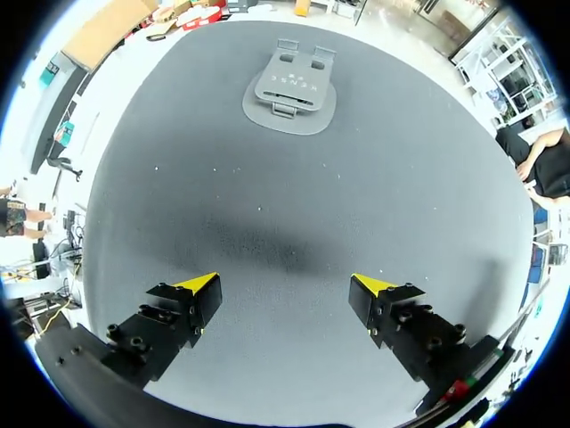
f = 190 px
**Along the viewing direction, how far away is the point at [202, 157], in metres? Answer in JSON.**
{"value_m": 0.141}

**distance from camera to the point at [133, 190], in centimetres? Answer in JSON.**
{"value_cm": 13.3}

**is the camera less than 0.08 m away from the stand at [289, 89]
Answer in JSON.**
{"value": false}

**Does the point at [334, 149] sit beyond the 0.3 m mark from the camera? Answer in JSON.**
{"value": false}

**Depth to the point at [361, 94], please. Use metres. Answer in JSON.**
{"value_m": 0.159}

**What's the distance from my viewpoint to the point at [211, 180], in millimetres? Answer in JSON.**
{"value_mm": 139}

